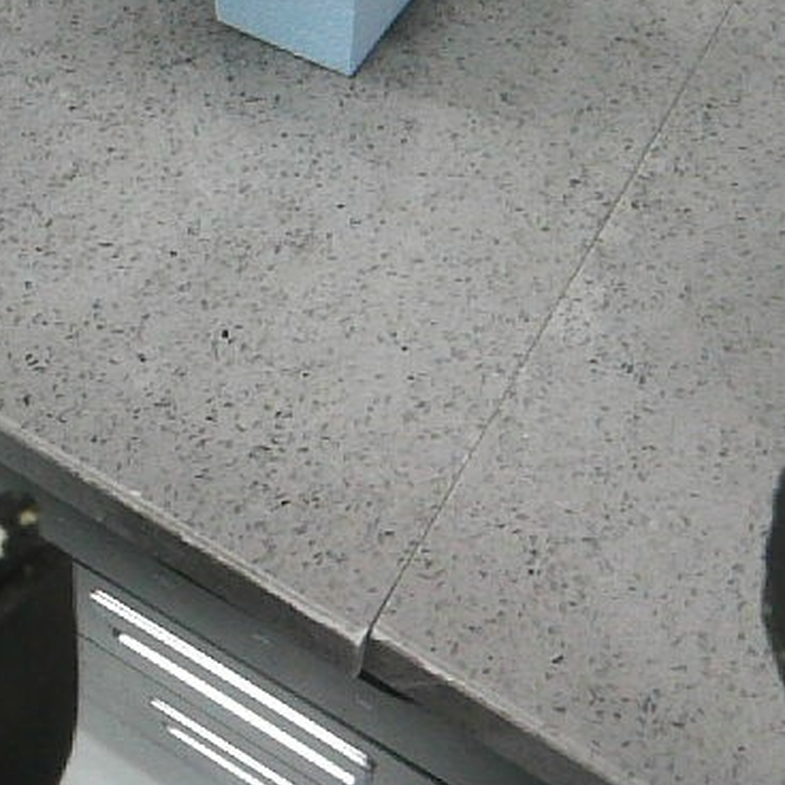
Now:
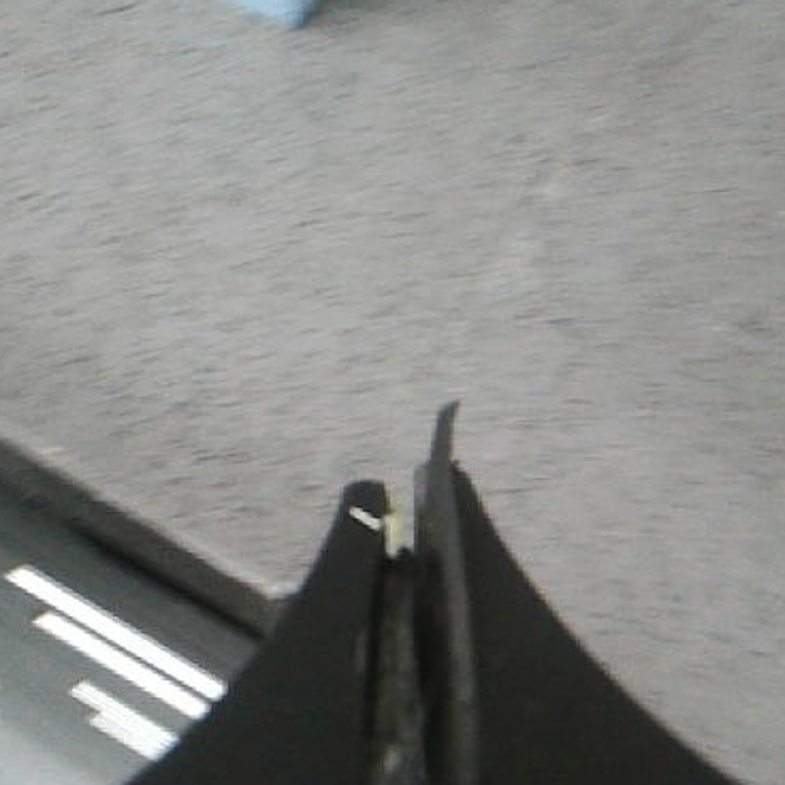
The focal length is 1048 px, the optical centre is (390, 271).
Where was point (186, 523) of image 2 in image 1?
[266, 570]
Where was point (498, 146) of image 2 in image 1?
[559, 188]
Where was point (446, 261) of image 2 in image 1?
[512, 304]
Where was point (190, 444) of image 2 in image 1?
[267, 491]
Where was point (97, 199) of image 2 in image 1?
[169, 248]
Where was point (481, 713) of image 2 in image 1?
on the gripper
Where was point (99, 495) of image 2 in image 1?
[179, 542]
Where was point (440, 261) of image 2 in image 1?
[506, 305]
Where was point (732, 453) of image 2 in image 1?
out of view
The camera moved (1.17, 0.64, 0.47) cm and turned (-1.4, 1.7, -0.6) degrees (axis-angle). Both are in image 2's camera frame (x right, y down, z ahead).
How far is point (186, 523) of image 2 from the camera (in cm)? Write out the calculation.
Same point in image 1: (266, 570)
Lens distortion: small
Corrected for the turn = (266, 570) rotated by (1.4, -1.7, 0.6) degrees = (232, 542)
Disparity in x = 232 - 186 = 46 px
Pixels from centre = 232 - 390 = -158 px
Depth = (focal length × move right - pixels from centre × move ahead) / disparity = (1048 × 1.17 - (-158) × 0.47) / 46 = (1226.16 - (-74.26)) / 46 = 1300.42 / 46 = 28.3 cm
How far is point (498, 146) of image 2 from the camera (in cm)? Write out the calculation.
Same point in image 1: (559, 188)
Lens distortion: small
Corrected for the turn = (559, 188) rotated by (1.4, -1.7, 0.6) degrees = (529, 164)
Disparity in x = 529 - 498 = 31 px
Pixels from centre = 529 - 390 = 139 px
Depth = (focal length × move right - pixels from centre × move ahead) / disparity = (1048 × 1.17 - 139 × 0.47) / 31 = (1226.16 - 65.33) / 31 = 1160.83 / 31 = 37.4 cm
